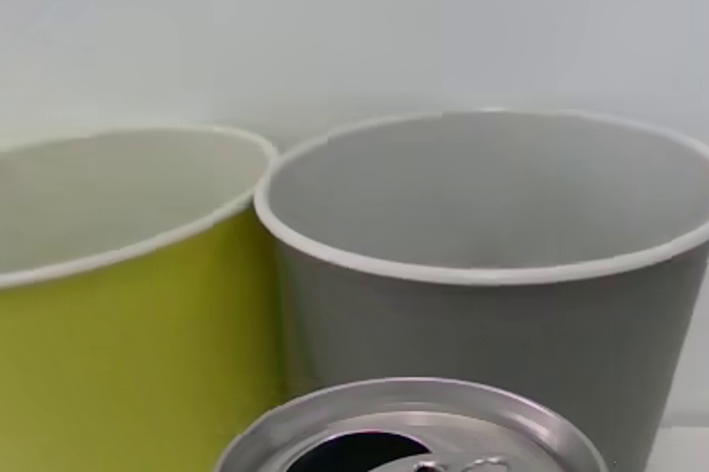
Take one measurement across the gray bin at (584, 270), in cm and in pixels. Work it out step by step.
Real size: about 18.4 cm
Edge pixels: (261, 215), (679, 353)
Size in pixels = sqrt((679 - 261)^2 + (353 - 215)^2) = 440 px
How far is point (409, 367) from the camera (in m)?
0.261
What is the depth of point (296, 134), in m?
0.424
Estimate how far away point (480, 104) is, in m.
0.401
